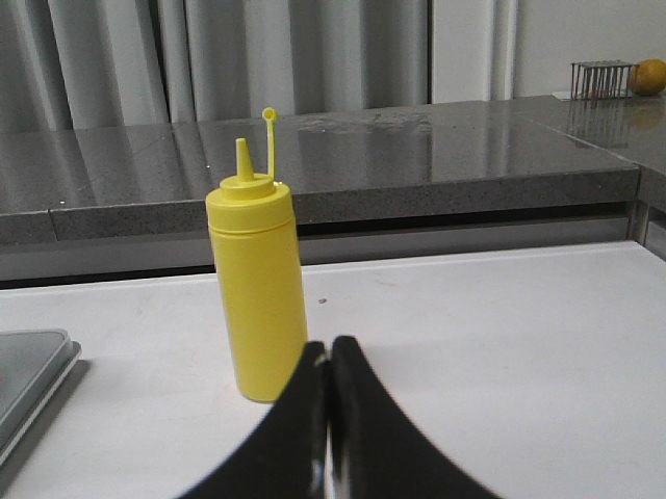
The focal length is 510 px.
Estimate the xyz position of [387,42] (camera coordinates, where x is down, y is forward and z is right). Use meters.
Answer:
(-0.432, 1.125, 0.111)

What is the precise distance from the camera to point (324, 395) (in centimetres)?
8.8

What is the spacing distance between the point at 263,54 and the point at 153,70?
0.804 feet

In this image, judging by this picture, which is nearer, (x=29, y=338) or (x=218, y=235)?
(x=218, y=235)

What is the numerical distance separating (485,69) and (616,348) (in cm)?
78.9

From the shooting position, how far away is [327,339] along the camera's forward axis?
1.506ft

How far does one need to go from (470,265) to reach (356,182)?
16.2cm

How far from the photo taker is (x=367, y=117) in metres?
1.008

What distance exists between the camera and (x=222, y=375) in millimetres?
424

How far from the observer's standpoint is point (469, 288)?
52.3cm

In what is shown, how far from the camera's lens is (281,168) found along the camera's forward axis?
686 millimetres

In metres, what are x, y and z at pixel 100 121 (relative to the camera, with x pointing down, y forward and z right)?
(-0.268, 1.167, -0.538)

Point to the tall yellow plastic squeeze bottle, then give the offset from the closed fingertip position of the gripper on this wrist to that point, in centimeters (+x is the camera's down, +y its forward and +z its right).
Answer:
(257,301), offset (1.2, 23.8, -5.6)

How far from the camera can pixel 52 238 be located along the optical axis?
23.78 inches

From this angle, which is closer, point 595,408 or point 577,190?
point 595,408

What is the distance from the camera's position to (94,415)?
0.392 m

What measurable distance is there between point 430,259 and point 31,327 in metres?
0.436

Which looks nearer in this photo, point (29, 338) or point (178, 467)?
point (178, 467)
